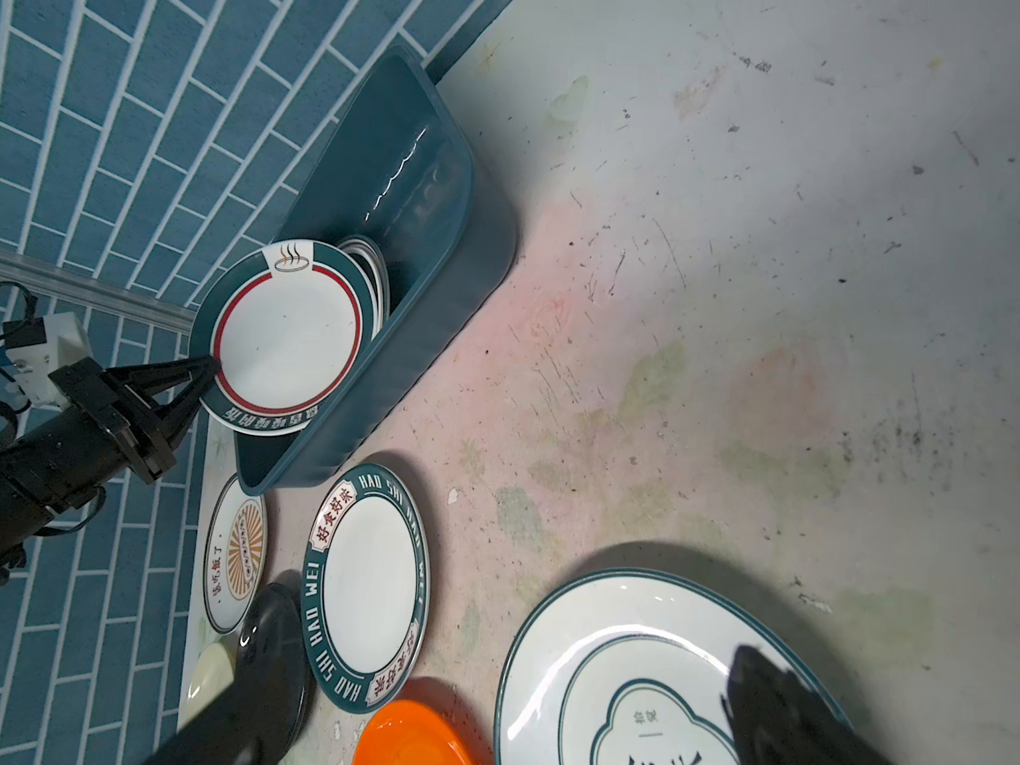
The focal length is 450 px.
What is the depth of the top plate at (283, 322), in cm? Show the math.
Actual size ≈ 17.8 cm
Opposite edges: (213, 415), (341, 251)
Size in the image = sqrt((341 - 213)^2 + (415 - 251)^2) = 208 px
Distance from the camera = focal length * actual size / size in the image = 450 * 17.8 / 208 = 38.5 cm
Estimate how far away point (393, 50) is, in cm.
38.1
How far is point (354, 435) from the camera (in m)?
0.41
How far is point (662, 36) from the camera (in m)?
0.29
